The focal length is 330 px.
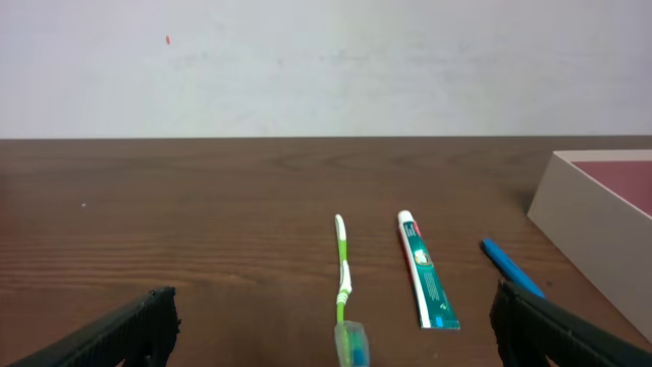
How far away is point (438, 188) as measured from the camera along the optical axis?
0.474 m

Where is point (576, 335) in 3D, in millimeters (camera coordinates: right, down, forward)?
(48, 29, 63)

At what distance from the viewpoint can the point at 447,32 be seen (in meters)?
0.538

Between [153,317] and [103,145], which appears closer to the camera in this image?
[153,317]

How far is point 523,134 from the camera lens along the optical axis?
2.134 feet

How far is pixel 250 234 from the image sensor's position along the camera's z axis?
14.86 inches

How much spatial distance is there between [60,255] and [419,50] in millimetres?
563

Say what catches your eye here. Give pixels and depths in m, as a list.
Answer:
- toothbrush (342, 270): 0.328 m

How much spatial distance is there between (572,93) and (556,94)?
3.0cm

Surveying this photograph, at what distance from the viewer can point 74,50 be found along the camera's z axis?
1.692 ft

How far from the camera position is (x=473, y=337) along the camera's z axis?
0.272 metres

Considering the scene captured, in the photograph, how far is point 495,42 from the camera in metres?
0.552

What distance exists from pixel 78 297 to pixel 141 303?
28.7 cm

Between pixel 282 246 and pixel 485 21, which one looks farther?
pixel 485 21

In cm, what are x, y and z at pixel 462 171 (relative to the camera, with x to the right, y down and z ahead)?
(20.9, -2.0, 51.8)

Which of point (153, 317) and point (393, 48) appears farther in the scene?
point (393, 48)

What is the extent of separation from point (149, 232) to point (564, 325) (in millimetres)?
399

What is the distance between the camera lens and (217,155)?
0.546 meters
